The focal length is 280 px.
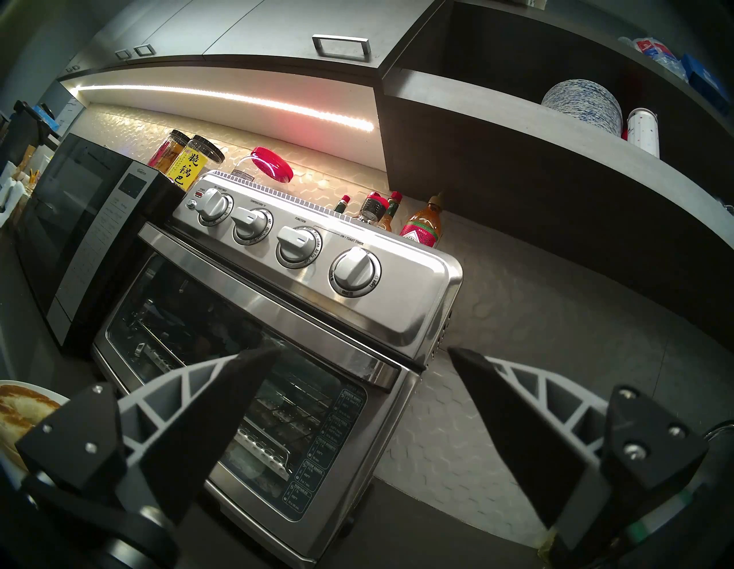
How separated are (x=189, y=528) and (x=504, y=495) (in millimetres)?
568

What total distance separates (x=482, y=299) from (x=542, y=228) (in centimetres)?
19.2

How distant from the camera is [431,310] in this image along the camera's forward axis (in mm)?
243

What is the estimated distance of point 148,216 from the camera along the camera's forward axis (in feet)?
1.175

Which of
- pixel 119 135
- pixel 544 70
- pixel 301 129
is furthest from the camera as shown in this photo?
pixel 119 135

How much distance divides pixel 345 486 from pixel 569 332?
0.564 m

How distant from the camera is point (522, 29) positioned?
1.599ft

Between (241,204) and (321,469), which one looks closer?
(321,469)

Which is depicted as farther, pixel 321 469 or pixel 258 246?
pixel 258 246

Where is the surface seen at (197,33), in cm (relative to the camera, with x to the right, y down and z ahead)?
(-43.7, -64.3, 58.9)

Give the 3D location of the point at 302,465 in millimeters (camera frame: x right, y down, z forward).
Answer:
(-52, 162, 224)

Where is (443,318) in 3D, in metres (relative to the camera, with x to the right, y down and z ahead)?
(0.072, 0.036, 0.247)

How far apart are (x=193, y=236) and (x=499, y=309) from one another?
583mm

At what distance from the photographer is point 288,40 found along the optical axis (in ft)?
1.567

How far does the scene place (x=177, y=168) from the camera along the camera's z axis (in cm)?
61.9

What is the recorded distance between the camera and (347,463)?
0.214 meters

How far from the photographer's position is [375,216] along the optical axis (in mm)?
487

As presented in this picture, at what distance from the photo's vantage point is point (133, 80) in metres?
0.828

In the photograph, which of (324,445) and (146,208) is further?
(146,208)

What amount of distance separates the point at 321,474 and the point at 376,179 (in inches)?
26.72

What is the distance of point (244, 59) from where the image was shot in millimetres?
507

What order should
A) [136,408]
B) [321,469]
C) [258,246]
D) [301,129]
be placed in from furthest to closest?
[301,129]
[258,246]
[321,469]
[136,408]

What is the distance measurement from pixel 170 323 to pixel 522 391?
361mm
